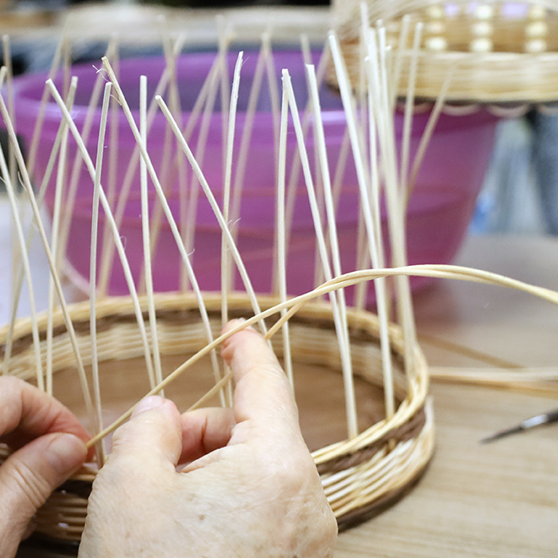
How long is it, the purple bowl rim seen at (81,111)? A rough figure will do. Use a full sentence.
Judging from the image, the purple bowl rim seen at (81,111) is about 30 cm long.
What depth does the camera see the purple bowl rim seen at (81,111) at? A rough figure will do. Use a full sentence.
From where the picture was taken, the purple bowl rim seen at (81,111) is about 73 cm away.
